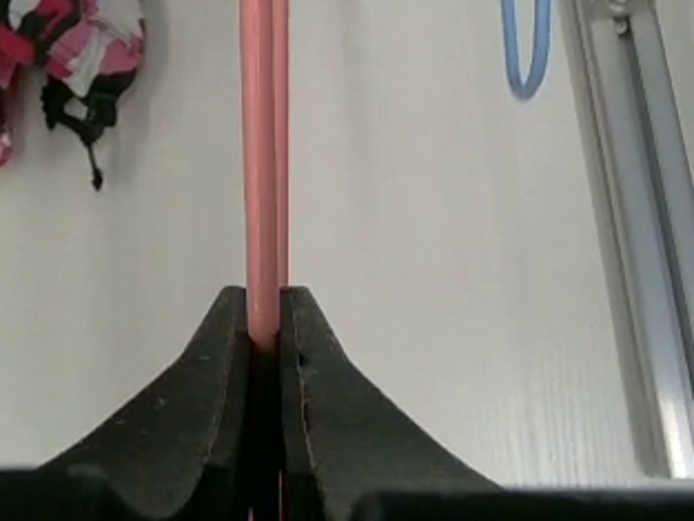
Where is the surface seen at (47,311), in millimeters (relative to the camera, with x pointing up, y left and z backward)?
(-30, 179, -512)

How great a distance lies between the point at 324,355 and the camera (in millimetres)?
110

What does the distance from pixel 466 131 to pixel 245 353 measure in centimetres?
42.5

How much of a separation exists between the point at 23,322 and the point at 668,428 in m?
0.360

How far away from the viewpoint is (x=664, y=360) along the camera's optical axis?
0.455m

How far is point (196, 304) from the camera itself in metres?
0.507

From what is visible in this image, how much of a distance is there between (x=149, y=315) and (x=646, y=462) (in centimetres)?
28.3

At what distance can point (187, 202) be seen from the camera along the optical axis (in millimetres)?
519

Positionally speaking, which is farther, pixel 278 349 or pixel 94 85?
pixel 94 85

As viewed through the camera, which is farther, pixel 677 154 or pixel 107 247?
pixel 107 247

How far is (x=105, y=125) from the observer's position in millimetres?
490

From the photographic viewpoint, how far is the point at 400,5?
0.537m

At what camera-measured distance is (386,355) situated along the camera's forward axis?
49.5cm

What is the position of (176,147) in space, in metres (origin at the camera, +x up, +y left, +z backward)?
(0.070, 0.106, -0.527)

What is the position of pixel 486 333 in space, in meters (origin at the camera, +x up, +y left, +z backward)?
(-0.040, -0.077, -0.494)

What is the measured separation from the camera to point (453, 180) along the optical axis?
0.512m

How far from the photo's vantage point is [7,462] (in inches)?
19.52

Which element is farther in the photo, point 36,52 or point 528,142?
point 528,142

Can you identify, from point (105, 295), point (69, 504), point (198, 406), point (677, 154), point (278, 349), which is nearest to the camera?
point (69, 504)

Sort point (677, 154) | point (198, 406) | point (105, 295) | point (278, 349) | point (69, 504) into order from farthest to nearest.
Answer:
point (105, 295)
point (677, 154)
point (278, 349)
point (198, 406)
point (69, 504)

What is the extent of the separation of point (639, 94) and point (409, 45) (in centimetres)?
13.8

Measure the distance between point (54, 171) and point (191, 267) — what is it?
0.360ft

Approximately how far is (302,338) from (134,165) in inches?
17.13
